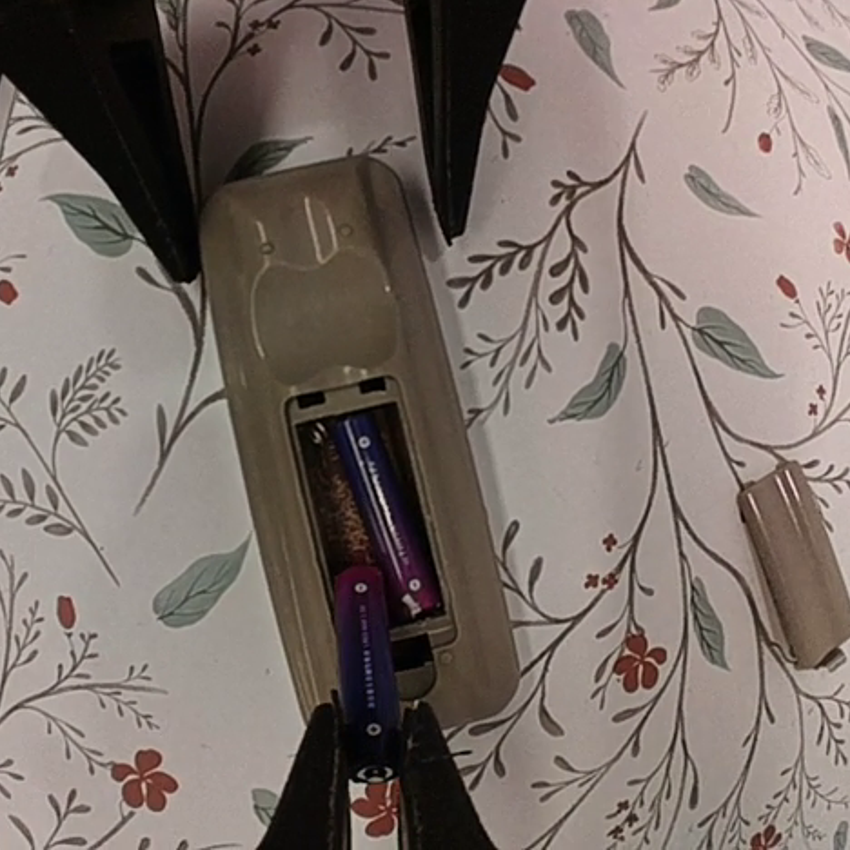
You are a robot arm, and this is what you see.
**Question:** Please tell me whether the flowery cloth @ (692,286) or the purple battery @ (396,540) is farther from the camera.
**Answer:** flowery cloth

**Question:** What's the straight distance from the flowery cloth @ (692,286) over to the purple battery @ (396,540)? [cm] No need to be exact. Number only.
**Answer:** 11

